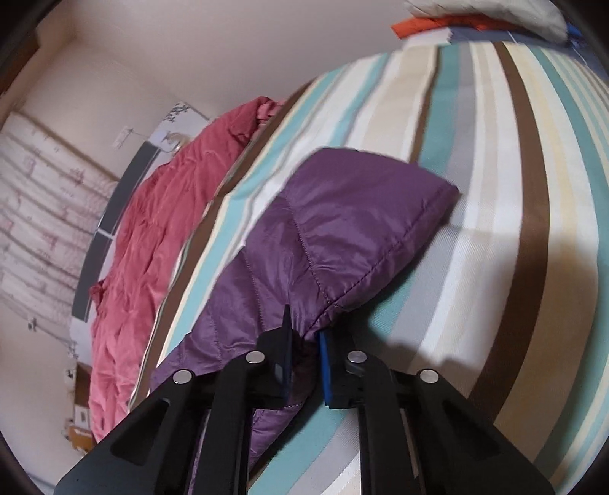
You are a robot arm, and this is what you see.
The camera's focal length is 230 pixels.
Depth estimate for the surface at <425, 98>, please. A rough figure will do. Use a full sentence.
Answer: The range from the camera to the surface at <425, 98> is 16 centimeters.
Depth estimate for the surface at <282, 152>, please. A rough figure will do. Use a full sentence.
Answer: The range from the camera to the surface at <282, 152> is 26 centimeters.
Depth estimate for the surface at <150, 185>, please. A rough figure will do. Use a full sentence.
Answer: The range from the camera to the surface at <150, 185> is 147 centimeters.
Depth estimate for the surface at <158, 351>, please. A rough figure will do. Use a full sentence.
Answer: The range from the camera to the surface at <158, 351> is 27 centimeters.
Depth estimate for the surface at <408, 300>, please. A rough figure will do. Use a full sentence.
Answer: The range from the camera to the surface at <408, 300> is 11 centimeters.
Depth estimate for the surface at <287, 127>, please. A rough figure will do. Use a full sentence.
Answer: The range from the camera to the surface at <287, 127> is 30 centimeters.
What's the distance from my viewpoint to the surface at <485, 287>? A rough figure will do. Use a full sentence.
Answer: The surface at <485, 287> has a depth from the camera of 8 centimeters.
Tell me the distance between the surface at <158, 351> and the surface at <485, 287>. A rough figure will do. Use a full sentence.
Answer: The Euclidean distance from the surface at <158, 351> to the surface at <485, 287> measures 37 centimeters.
